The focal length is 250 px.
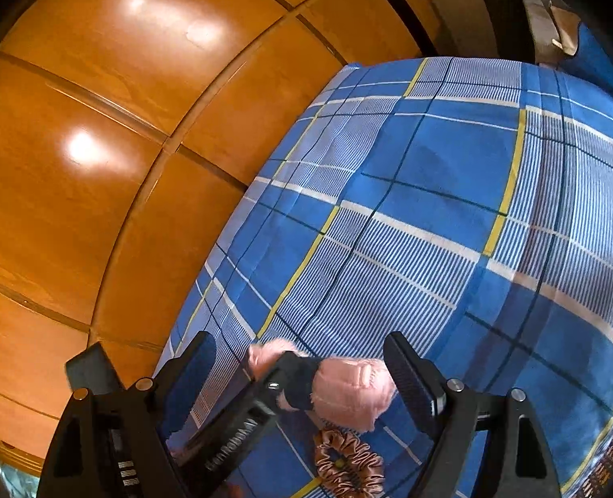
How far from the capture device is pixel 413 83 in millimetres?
252

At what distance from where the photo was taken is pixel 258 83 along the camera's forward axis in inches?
14.82

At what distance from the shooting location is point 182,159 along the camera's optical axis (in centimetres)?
36.0

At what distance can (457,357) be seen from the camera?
124 millimetres

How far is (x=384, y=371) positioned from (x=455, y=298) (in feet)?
0.223

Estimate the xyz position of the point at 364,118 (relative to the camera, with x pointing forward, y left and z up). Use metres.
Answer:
(0.285, -0.076, 0.171)

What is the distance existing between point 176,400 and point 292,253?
215mm

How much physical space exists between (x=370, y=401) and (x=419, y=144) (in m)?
0.227

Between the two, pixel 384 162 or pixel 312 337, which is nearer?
pixel 312 337

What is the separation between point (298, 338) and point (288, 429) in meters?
0.089

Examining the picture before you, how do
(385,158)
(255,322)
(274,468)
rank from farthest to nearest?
1. (255,322)
2. (385,158)
3. (274,468)

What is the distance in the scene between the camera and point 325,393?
0.138m

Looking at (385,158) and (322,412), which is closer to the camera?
(322,412)

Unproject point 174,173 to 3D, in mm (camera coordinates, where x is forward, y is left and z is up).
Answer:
(361, 221, 131)

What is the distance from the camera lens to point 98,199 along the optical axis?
29.3 centimetres

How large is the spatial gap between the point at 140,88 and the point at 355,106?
34.5cm

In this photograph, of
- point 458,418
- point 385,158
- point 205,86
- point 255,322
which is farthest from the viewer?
point 205,86

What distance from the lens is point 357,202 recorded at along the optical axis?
23.7 centimetres

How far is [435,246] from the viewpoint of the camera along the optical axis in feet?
0.551

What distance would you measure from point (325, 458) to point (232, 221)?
364 millimetres

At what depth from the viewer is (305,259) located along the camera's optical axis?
0.835 feet

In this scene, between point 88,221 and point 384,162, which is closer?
point 384,162

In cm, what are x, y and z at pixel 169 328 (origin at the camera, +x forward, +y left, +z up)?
(44.0, 28.8, -16.4)
